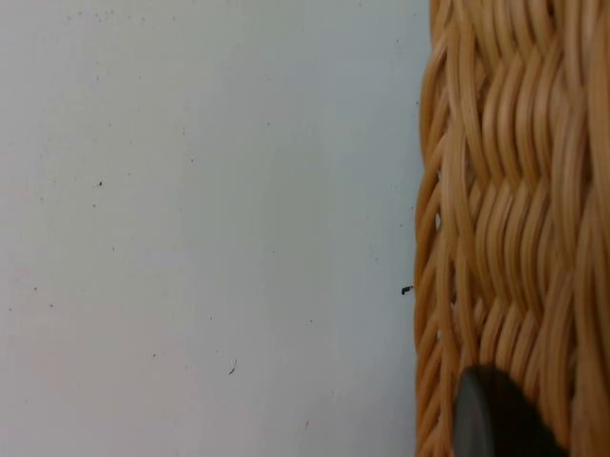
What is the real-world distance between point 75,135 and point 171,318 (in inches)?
2.90

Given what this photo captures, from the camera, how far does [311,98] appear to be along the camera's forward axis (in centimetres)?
25.0

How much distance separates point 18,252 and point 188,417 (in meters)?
0.088

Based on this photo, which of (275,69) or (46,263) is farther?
(275,69)

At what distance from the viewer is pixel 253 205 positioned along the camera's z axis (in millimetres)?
237

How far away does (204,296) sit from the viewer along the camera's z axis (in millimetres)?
228

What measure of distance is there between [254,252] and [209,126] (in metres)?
0.053

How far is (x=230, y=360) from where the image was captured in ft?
0.774

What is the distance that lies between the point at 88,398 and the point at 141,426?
0.023m

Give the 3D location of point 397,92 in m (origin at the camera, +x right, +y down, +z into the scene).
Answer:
(0.042, -0.069, 0.276)

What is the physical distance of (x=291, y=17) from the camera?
0.794 ft

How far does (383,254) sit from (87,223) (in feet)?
0.444

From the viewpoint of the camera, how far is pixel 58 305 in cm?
19.9

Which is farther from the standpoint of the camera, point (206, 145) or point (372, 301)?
point (372, 301)

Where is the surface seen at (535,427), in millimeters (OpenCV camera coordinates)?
(35, 29, 91)

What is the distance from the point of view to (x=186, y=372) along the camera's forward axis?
8.89 inches

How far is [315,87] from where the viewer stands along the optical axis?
0.251 meters

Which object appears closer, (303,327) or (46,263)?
(46,263)

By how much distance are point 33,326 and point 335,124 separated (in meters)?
0.144

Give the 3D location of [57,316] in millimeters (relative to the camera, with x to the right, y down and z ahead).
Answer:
(-84, 26, 199)

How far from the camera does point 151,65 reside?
0.692ft
